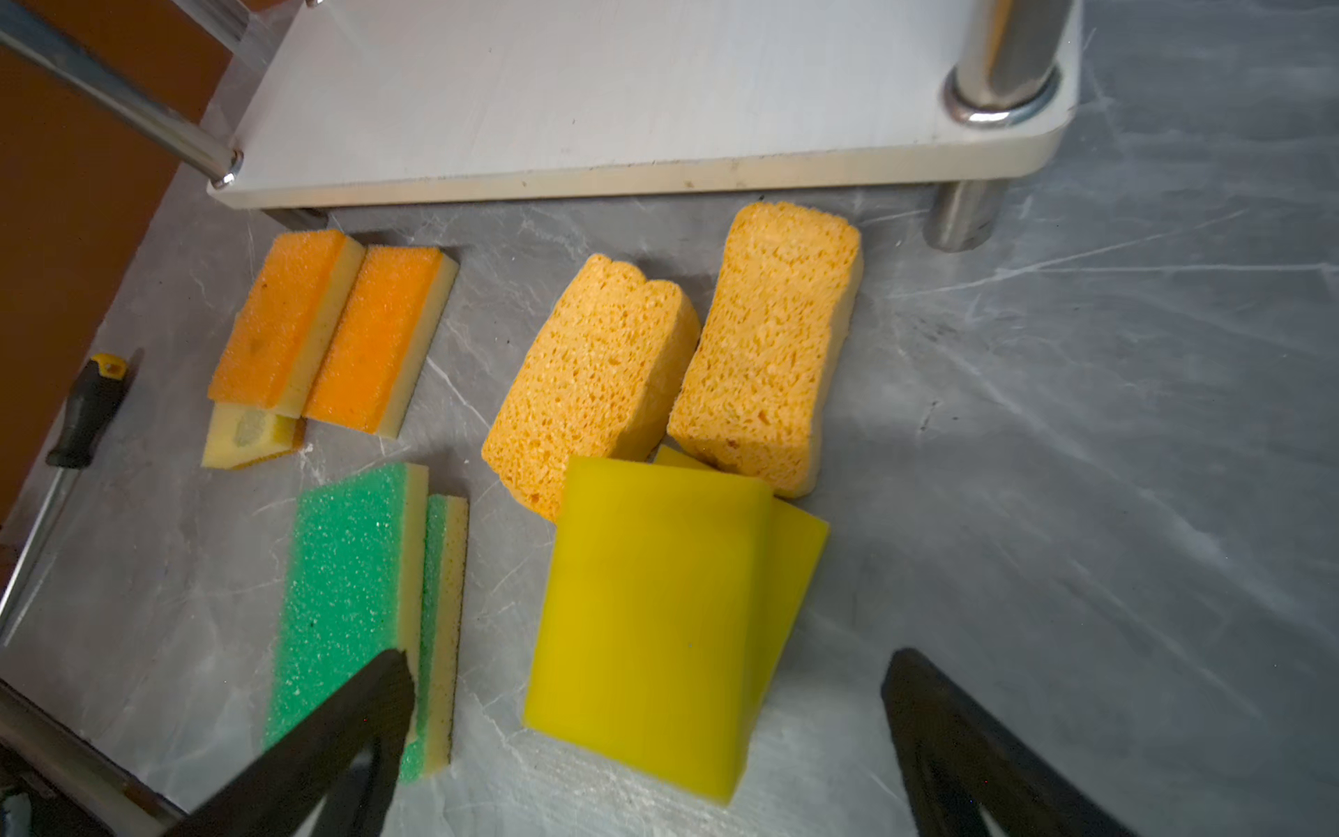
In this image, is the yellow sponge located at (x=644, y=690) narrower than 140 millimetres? yes
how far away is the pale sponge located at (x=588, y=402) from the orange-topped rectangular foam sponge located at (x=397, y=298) About 170 millimetres, straight-line.
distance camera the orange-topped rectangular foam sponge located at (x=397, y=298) The depth is 295 millimetres.
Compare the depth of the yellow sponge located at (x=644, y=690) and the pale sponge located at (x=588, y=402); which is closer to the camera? It looks like the yellow sponge is nearer.
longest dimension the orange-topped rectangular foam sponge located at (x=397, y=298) I'd say 113 millimetres.
